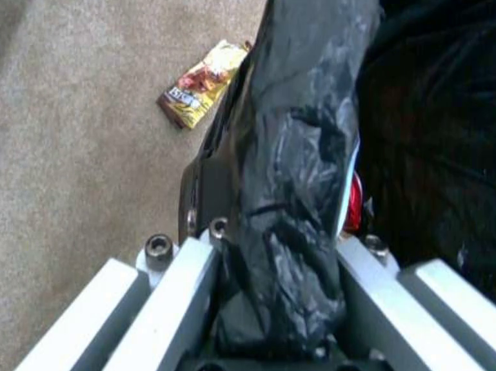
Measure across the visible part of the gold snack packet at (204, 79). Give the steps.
Physical size ≈ 17.6 cm
Opposite edges: (170, 119), (235, 45)
Size in the image = √((235 − 170)² + (119 − 45)²) = 98 px
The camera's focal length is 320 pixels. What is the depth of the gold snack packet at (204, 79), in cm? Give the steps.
Depth = focal length × physical size ÷ size in the image = 320 × 17.6 ÷ 98 = 57.5 cm
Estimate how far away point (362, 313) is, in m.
0.076
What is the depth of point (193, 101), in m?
0.544
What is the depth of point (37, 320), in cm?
39.5
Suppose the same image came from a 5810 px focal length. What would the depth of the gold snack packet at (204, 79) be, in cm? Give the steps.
Depth = focal length × physical size ÷ size in the image = 5810 × 17.6 ÷ 98 = 1043.4 cm
